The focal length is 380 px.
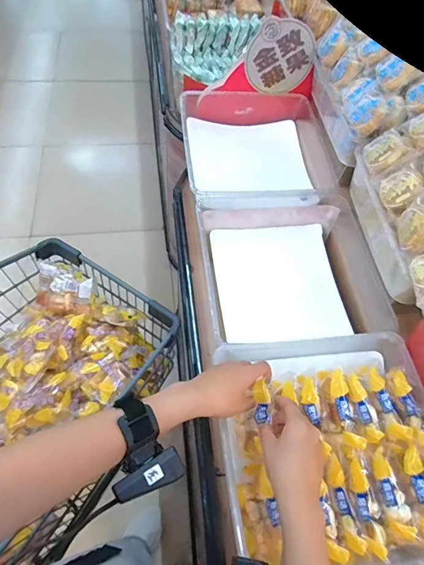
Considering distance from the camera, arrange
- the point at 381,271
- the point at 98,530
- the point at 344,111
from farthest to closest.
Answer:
the point at 98,530
the point at 344,111
the point at 381,271

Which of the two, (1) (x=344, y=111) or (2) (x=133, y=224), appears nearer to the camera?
(1) (x=344, y=111)

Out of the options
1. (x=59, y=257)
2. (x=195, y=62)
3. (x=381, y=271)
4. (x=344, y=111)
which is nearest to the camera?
(x=381, y=271)

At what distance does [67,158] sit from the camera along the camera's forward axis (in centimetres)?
198.8

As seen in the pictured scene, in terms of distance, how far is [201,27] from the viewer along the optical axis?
39.10 inches

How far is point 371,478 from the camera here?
49.5cm

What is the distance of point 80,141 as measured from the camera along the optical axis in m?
2.029

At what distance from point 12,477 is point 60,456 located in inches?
1.46

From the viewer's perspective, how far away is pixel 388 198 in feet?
1.991

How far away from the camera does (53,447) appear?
1.068ft

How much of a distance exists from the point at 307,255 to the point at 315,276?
77mm

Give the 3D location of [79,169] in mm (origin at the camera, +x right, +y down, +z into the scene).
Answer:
(-692, -592, 1994)

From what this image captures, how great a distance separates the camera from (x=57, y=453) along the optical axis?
323mm

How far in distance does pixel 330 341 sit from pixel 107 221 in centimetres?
159.8

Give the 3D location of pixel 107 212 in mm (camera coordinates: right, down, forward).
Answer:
(-541, -363, 1970)

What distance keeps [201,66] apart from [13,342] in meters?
0.806

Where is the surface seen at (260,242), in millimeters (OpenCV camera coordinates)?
(161, -132, 1271)

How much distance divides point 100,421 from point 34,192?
1.843 metres

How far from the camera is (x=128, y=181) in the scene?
2025mm

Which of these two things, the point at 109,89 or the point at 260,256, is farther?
the point at 109,89

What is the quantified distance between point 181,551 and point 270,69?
1308 millimetres

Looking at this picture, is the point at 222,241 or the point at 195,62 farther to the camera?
the point at 222,241

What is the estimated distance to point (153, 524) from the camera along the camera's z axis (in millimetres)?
1119
